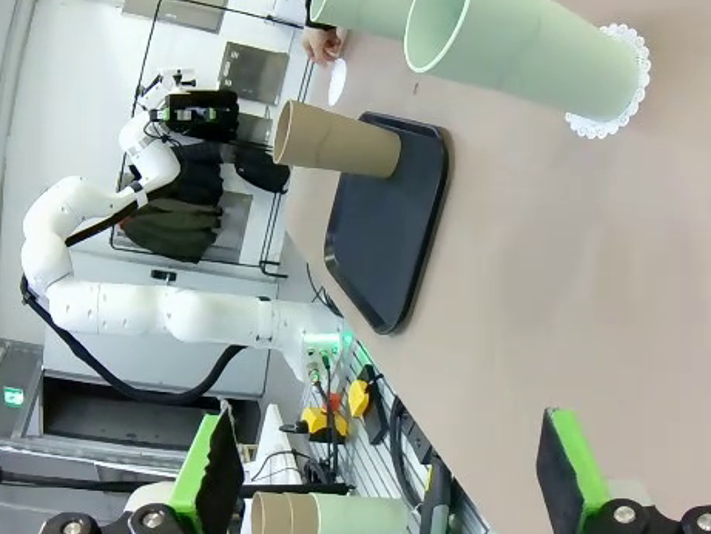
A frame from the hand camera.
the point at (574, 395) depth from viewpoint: 39.3 centimetres
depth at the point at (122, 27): 394.3 centimetres
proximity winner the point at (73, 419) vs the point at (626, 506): The point at (626, 506)
